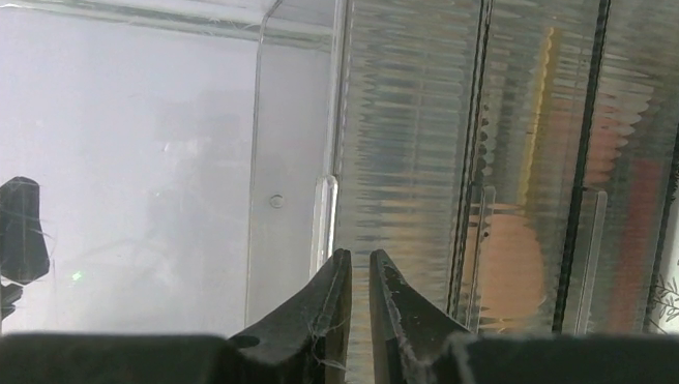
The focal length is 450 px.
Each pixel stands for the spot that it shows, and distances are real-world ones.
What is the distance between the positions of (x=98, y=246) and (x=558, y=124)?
2.202ft

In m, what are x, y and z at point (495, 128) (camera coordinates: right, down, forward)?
(0.061, -0.025, 0.173)

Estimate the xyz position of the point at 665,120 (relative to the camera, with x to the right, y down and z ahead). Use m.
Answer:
(0.142, -0.031, 0.187)

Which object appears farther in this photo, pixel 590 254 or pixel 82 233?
pixel 82 233

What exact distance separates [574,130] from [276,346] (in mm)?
156

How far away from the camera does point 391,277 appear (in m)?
0.11

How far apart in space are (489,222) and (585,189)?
1.73 inches

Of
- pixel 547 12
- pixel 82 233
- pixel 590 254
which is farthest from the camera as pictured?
pixel 82 233

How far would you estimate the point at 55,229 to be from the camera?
0.65 metres

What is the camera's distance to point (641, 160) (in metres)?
0.19

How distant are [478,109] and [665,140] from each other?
3.59 inches

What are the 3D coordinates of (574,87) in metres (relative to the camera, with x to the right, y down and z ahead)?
(0.093, -0.041, 0.172)

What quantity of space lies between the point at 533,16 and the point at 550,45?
0.01 meters

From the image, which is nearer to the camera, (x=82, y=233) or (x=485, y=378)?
(x=485, y=378)

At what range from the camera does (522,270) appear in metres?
0.19

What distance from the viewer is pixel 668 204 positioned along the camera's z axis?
191 millimetres

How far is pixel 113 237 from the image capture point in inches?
26.50

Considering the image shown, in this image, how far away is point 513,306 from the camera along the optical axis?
0.19 metres

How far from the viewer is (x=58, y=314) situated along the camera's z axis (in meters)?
0.67

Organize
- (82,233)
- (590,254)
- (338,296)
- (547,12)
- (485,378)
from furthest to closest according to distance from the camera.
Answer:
1. (82,233)
2. (590,254)
3. (547,12)
4. (338,296)
5. (485,378)

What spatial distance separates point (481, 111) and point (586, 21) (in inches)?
2.03

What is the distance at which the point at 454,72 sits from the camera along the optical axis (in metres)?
0.17

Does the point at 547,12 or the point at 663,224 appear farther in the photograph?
the point at 663,224
